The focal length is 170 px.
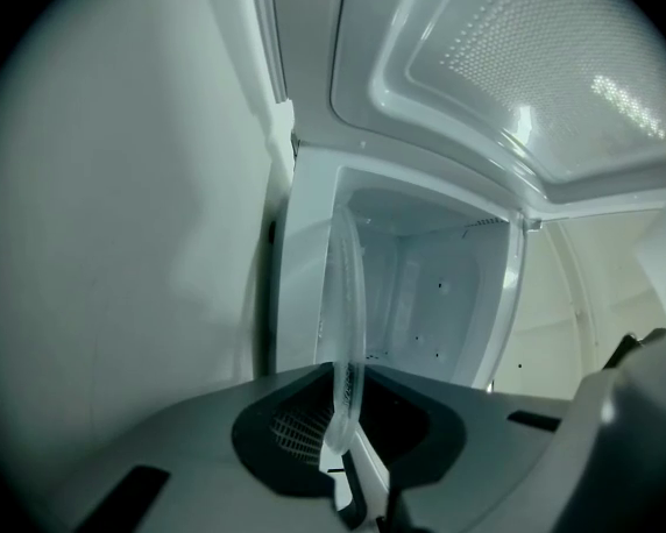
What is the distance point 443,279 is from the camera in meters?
0.246

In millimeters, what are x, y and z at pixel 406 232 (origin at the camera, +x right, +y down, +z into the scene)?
(139, -66, 312)

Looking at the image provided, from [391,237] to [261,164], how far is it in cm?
32.0

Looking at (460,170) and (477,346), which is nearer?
(460,170)

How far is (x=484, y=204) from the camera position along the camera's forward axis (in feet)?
0.388

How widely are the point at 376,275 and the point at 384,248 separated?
6.2 cm

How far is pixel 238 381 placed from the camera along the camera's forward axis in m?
0.095

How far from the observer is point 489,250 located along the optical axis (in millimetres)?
148

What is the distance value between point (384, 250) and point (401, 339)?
19.9 cm

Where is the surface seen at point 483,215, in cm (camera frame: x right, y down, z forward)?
(14.5, -5.1, 13.3)

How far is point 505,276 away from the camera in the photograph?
12.7 centimetres

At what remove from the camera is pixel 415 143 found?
81mm

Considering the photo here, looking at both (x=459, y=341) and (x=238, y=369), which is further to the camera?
(x=459, y=341)

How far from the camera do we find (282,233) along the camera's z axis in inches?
4.45

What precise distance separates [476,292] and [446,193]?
128mm

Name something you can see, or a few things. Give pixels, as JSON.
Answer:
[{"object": "turntable plate", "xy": [346, 315]}]

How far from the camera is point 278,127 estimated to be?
11.4 cm

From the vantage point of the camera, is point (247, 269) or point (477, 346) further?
point (477, 346)
